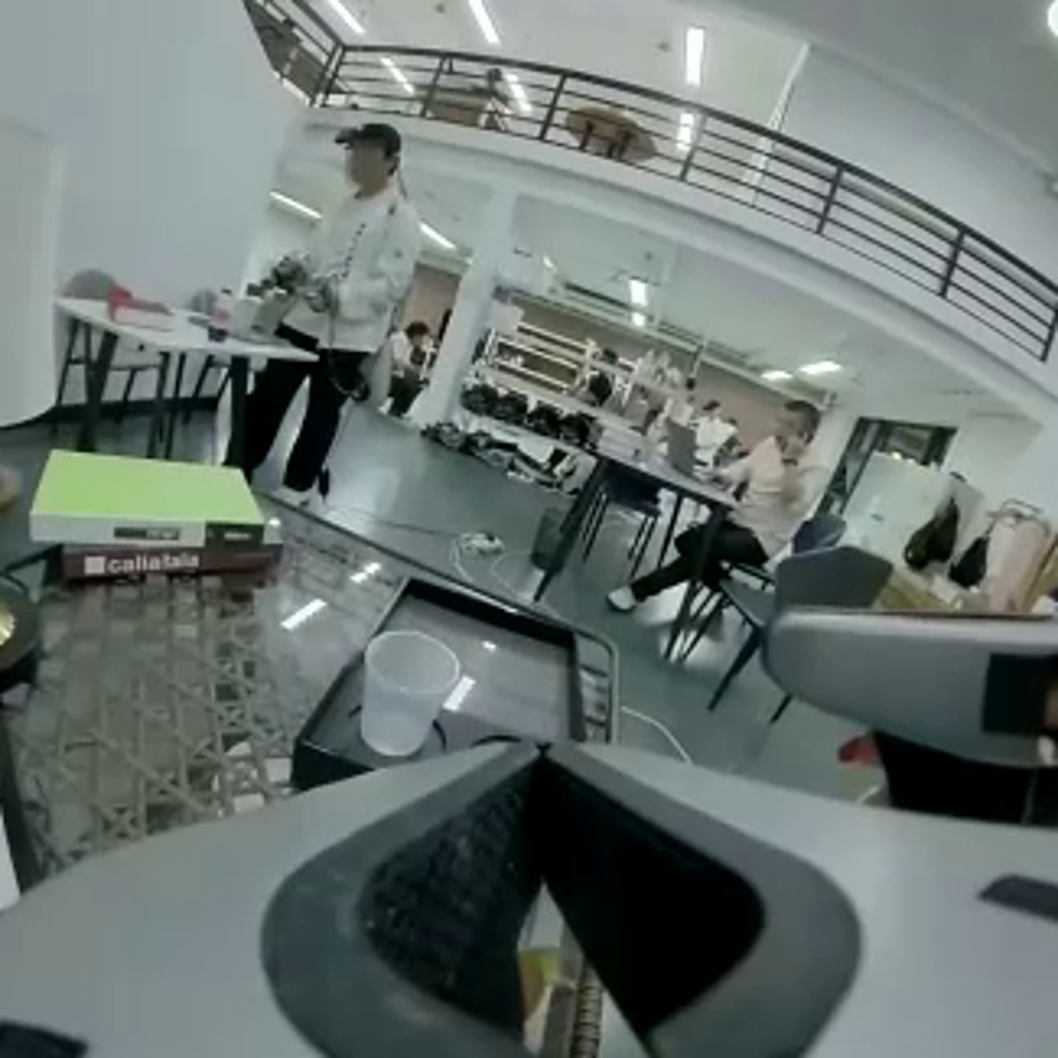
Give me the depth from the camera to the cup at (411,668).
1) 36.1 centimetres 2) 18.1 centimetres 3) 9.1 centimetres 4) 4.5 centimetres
1)
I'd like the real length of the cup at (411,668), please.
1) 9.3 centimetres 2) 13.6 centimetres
1)
